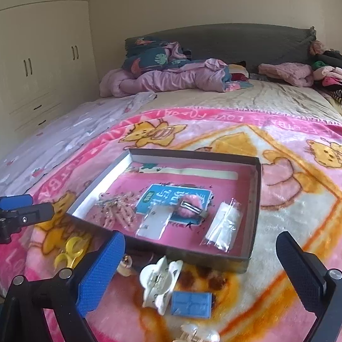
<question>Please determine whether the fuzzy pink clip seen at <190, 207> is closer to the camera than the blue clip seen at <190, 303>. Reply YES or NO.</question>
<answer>NO.</answer>
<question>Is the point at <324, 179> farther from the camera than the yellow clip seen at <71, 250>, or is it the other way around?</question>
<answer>The point at <324, 179>.</answer>
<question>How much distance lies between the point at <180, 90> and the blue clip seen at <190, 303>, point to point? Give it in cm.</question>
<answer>~137.4 cm.</answer>
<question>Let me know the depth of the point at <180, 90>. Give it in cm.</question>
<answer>~133.1 cm.</answer>
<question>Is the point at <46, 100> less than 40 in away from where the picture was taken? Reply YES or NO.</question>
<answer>NO.</answer>
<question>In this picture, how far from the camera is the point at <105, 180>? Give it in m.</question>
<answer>~0.399 m.</answer>
